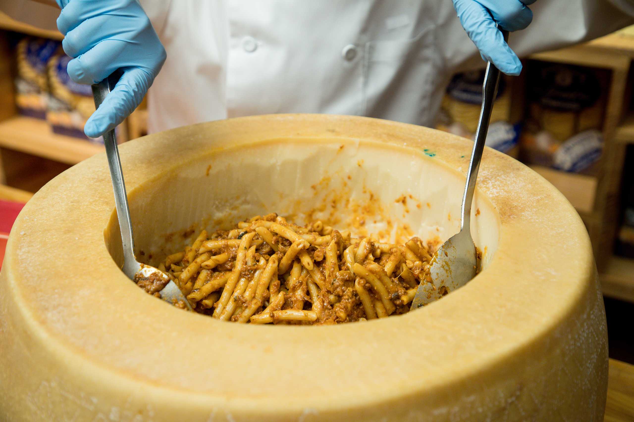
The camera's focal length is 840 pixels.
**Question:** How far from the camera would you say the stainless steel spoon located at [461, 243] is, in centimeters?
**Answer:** 67.5 cm

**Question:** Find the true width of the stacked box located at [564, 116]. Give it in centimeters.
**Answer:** 11.8 cm

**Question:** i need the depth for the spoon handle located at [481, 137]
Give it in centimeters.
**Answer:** 66.0 cm

